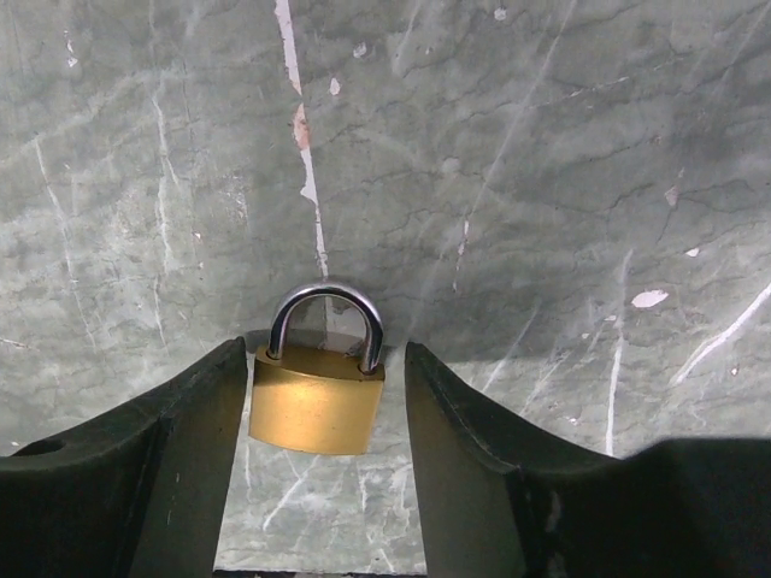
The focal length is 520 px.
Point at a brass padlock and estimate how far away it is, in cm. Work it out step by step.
Pixel: (317, 388)
Endpoints: (255, 356), (385, 377)
Span in the image = √((385 - 255)² + (377 - 356)²) = 132 px
Physical span ≈ 3.7 cm
Distance = focal length · physical span / span in the image = 520 · 3.7 / 132 = 14.6 cm
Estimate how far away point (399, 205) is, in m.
0.127
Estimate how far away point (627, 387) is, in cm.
15.2
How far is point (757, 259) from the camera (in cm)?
12.7
